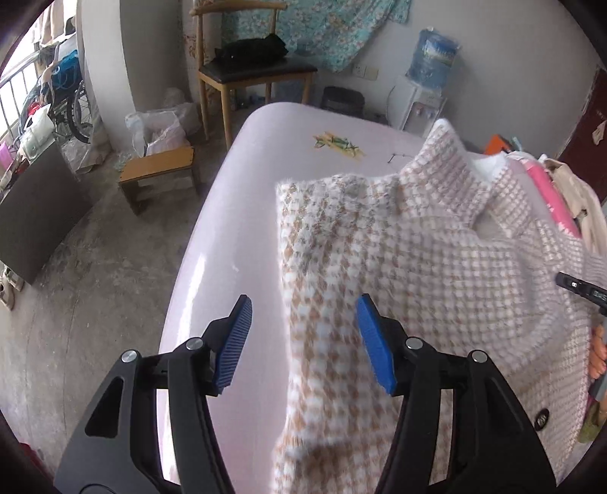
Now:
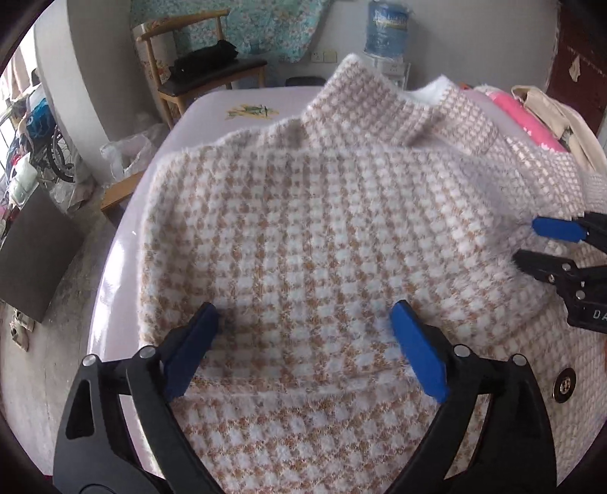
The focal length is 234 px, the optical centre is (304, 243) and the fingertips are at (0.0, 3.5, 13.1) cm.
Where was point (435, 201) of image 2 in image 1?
[503, 296]
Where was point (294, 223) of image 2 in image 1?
[424, 297]
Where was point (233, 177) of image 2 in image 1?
[385, 243]
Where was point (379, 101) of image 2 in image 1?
[458, 175]
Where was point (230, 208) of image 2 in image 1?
[384, 272]
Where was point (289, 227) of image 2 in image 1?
[422, 300]
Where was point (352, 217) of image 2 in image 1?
[457, 300]
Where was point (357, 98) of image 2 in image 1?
[445, 170]
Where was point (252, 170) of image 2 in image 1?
[399, 241]
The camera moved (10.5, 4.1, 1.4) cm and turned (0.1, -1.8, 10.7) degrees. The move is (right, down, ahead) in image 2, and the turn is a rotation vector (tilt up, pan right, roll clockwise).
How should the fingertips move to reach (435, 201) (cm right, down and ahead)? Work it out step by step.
In image 1: (503, 296)
Lens distortion: too large to triangulate
Estimated depth ≈ 14.5 cm
Right of the camera ≈ 9.3 cm
Down from the camera ≈ -2.9 cm
From the fingertips = (right, down, depth) − fingertips = (9.3, -2.9, 14.5) − (0.0, 3.5, 13.1) = (9.3, -6.4, 1.4) cm
If I closed now, would that point be between the fingertips? no
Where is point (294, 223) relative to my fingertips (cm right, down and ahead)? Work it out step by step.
In image 1: (424, 297)
Lens distortion: too large to triangulate
Estimated depth ≈ 13.7 cm
Right of the camera = (x − centre x) × depth ÷ focal length = (294 − 304) × 13.7 ÷ 234 = -0.6 cm
Down from the camera = (y − centre y) × depth ÷ focal length = (223 − 243) × 13.7 ÷ 234 = -1.2 cm
From the fingertips = (right, down, depth) − fingertips = (-0.6, -1.2, 13.7) − (0.0, 3.5, 13.1) = (-0.6, -4.7, 0.6) cm
If I closed now, would that point be between the fingertips? no
